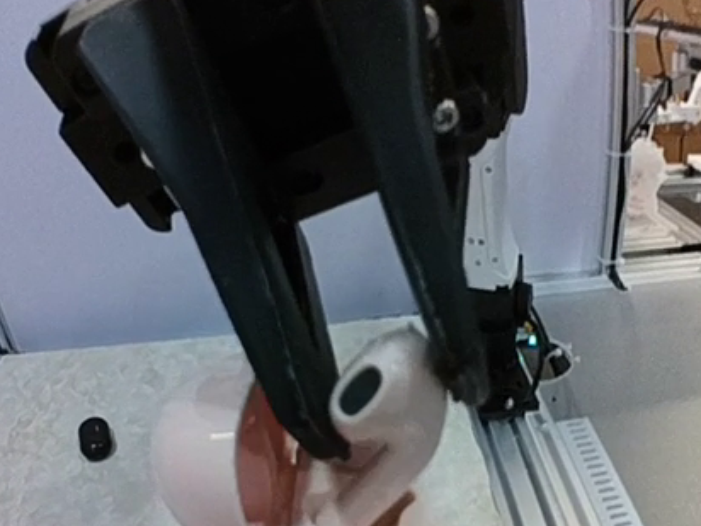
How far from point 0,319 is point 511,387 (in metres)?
0.824

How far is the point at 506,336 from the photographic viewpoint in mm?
631

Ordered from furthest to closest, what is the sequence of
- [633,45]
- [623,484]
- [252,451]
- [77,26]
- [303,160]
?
[633,45] > [623,484] > [303,160] > [77,26] > [252,451]

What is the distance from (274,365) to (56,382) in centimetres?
81.1

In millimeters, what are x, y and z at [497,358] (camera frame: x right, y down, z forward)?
(169, 108, 646)

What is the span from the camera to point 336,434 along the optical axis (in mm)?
69

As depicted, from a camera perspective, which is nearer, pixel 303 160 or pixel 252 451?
pixel 252 451

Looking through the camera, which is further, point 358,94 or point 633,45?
point 633,45

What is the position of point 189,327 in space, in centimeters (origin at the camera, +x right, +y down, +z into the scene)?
(-25.6, 10.2, 89.7)

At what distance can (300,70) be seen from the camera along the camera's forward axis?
0.377 feet

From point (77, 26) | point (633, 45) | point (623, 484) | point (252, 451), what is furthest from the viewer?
point (633, 45)

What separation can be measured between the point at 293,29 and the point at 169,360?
2.419 ft

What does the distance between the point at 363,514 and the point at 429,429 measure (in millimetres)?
14

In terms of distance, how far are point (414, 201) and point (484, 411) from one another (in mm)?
574

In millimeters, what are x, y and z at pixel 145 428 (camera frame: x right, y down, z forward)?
(-246, 196, 646)

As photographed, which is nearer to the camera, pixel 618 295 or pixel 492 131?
pixel 492 131

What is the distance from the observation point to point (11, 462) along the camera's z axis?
1.954ft

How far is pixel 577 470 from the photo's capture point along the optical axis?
1.692ft

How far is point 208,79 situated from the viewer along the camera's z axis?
8.4 cm

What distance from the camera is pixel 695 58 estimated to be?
0.813 meters

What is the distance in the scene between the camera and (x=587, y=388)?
62.7 centimetres

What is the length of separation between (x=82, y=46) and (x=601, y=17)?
79.8cm

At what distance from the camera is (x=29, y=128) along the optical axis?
751mm
